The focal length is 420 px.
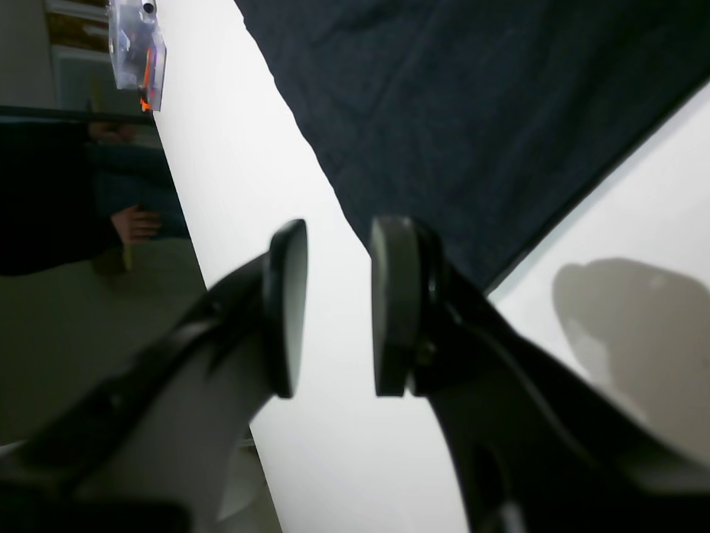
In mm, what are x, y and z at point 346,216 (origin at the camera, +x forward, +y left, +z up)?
(320, 6, 38)

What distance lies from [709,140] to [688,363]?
7.6cm

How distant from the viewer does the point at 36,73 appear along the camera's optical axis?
91.24 inches

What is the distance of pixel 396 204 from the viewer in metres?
0.267

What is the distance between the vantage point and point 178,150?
30.32 inches

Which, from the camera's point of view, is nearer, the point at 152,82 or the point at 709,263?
the point at 709,263

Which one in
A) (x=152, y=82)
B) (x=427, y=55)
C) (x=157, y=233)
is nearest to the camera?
(x=427, y=55)

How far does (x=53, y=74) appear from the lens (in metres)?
2.350

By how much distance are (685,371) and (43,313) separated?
2.248 metres

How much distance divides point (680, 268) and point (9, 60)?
3.142 meters

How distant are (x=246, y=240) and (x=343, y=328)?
236 millimetres

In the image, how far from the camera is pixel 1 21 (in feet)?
7.511

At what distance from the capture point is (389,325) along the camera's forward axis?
87mm

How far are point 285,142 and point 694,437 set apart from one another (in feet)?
1.164

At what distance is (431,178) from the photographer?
0.786 feet

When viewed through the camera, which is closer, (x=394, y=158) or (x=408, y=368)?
(x=408, y=368)

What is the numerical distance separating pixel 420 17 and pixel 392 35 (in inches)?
1.01

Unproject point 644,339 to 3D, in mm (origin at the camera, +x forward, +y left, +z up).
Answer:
(157, -110, -28)

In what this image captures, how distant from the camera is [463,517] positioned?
261 millimetres

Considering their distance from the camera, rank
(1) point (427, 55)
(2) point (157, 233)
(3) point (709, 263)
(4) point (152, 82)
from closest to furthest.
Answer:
1. (3) point (709, 263)
2. (1) point (427, 55)
3. (4) point (152, 82)
4. (2) point (157, 233)

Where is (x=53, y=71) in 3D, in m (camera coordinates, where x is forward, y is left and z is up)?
(2.353, 1.719, 1.108)

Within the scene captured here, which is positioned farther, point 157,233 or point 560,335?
point 157,233

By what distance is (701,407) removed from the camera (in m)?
0.144
